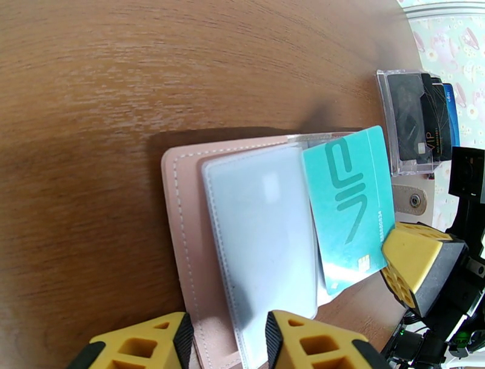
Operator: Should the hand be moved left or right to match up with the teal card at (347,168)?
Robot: right
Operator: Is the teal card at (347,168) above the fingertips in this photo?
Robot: yes
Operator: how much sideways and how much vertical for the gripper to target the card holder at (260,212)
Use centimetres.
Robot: right 0.8 and up 3.4
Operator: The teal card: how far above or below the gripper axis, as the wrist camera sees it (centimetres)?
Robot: up 4.3
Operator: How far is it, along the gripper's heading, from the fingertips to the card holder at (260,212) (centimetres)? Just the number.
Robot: 2.2
